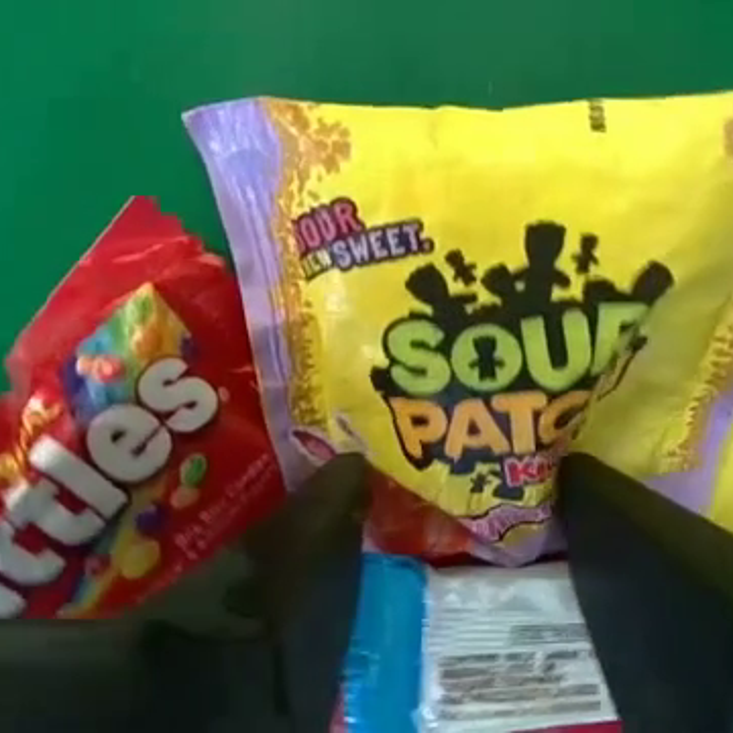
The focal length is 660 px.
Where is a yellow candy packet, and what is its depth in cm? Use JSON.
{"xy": [467, 243], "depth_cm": 8.6}
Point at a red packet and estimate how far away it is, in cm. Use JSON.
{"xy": [31, 501], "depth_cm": 8.3}
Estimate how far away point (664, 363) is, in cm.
10.1
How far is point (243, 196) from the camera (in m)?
0.088
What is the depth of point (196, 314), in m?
0.091
